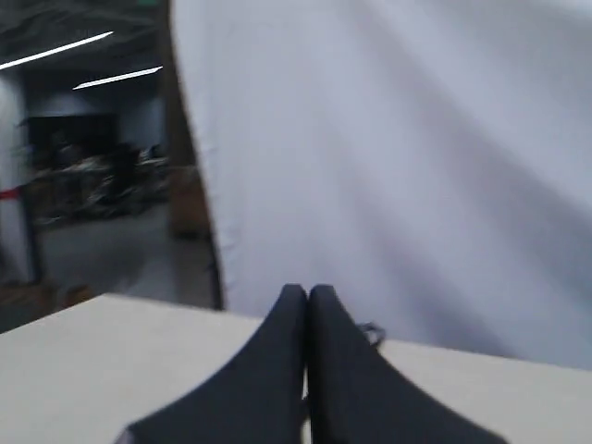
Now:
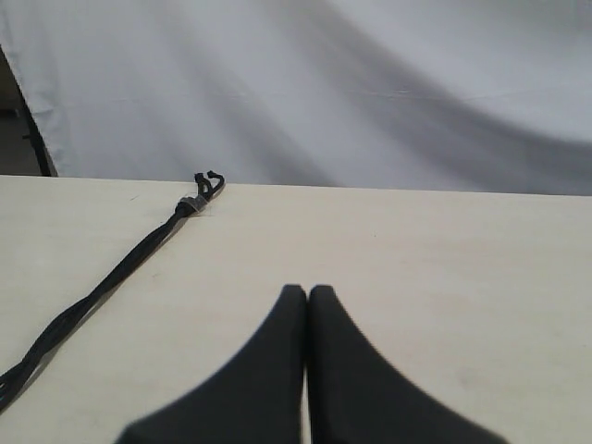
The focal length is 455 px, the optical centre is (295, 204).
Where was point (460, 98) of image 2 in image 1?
out of view
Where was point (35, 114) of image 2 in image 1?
[222, 247]
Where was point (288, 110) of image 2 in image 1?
[453, 263]
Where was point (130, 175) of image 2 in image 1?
hidden
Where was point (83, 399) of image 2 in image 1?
out of view
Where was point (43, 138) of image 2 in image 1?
[222, 270]
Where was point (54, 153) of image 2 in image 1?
[228, 284]
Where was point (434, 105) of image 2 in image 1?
out of view
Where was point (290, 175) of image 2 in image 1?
[454, 331]
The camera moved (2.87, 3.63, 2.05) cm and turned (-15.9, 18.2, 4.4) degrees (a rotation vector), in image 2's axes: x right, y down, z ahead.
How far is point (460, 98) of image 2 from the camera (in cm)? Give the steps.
Same point in image 1: out of view, so can't triangulate
Estimated depth ≈ 89.4 cm
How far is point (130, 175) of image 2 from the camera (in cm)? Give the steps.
Same point in image 1: hidden, so can't triangulate
Estimated depth ≈ 118.8 cm
